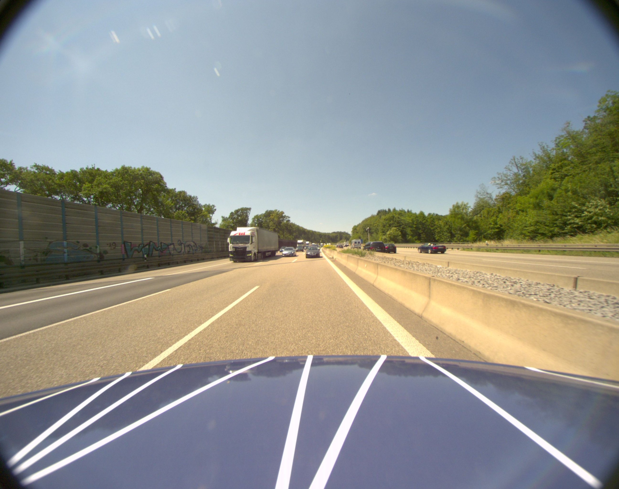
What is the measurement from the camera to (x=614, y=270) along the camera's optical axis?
9.79m

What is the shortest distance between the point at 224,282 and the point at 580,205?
34.1 metres

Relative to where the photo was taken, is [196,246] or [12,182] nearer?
[196,246]

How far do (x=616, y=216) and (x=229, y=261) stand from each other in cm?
3930

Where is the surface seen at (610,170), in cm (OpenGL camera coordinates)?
(2904, 737, -2107)

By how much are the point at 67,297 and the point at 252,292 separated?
7.44 m

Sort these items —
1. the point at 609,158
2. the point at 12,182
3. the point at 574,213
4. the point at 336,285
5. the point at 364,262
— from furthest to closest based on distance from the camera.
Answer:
1. the point at 12,182
2. the point at 609,158
3. the point at 574,213
4. the point at 364,262
5. the point at 336,285

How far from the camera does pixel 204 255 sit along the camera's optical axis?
3024 cm

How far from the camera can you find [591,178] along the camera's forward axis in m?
22.5

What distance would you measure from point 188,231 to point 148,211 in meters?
40.9

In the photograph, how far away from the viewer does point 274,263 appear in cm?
2120

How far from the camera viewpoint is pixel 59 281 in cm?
1284

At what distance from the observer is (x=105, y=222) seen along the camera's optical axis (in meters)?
16.3

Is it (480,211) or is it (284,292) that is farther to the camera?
(480,211)

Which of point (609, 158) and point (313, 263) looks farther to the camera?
point (609, 158)

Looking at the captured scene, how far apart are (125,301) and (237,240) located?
17590mm

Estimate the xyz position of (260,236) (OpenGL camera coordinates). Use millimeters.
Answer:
(-6199, 1324, -26599)

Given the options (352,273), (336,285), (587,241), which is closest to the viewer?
(336,285)

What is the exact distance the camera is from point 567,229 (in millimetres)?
23655

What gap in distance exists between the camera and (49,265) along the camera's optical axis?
12.6 m

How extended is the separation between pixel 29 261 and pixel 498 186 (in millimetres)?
63543

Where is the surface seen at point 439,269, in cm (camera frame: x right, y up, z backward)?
(460, -81, -778)

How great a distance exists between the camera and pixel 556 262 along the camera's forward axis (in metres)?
13.2
